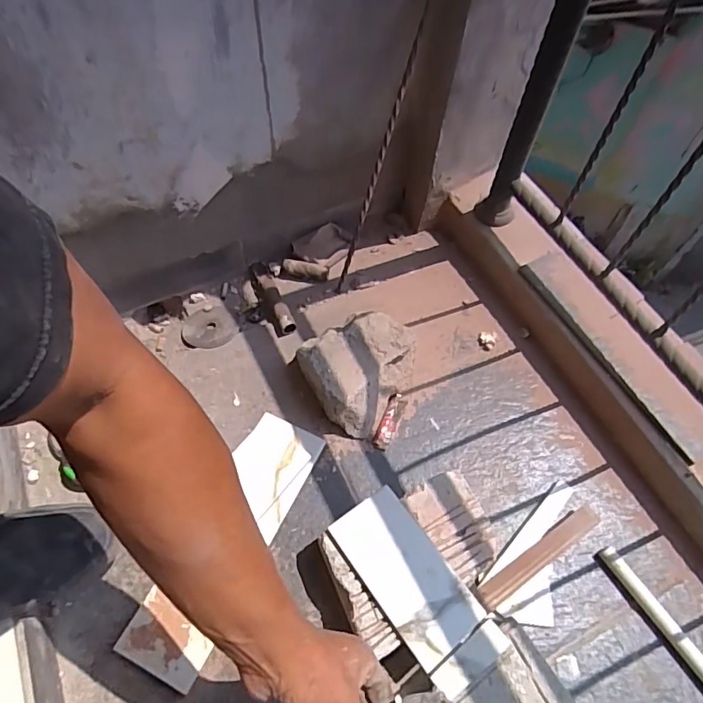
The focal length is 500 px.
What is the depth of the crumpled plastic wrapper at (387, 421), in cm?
75.0
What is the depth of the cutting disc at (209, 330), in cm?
84.3
